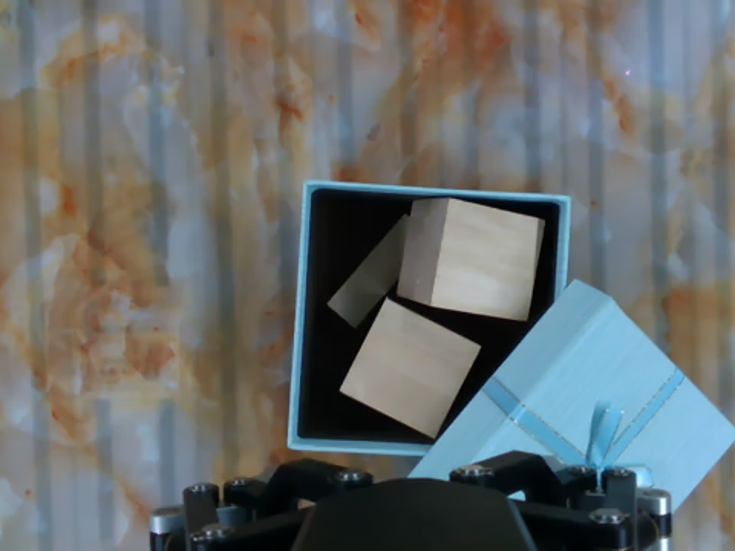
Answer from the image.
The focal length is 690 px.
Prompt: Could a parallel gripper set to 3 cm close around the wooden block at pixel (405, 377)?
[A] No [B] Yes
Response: A

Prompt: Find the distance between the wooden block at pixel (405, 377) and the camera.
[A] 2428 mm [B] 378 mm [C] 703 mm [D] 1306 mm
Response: B

